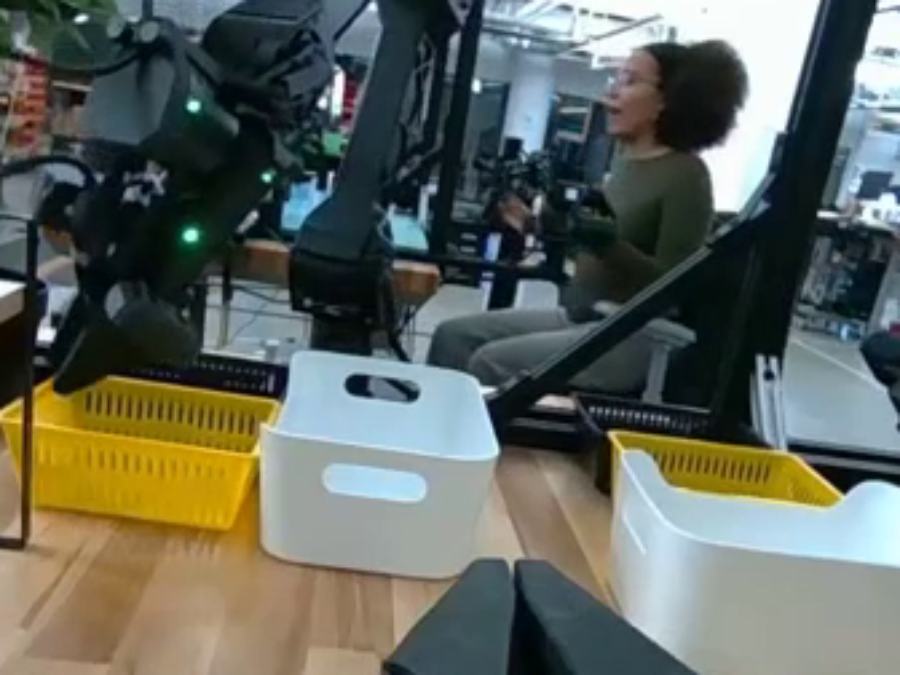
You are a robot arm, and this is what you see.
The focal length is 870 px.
Input: Would the horizontal pixel coordinate of the centre be larger than that of the yellow basket at [145, 445]?
Output: Yes.
Input: For a narrow frame that holds only half the photo, left or right, which half should go in so the part of the yellow basket at [145, 445] is excluded?
Output: Right.
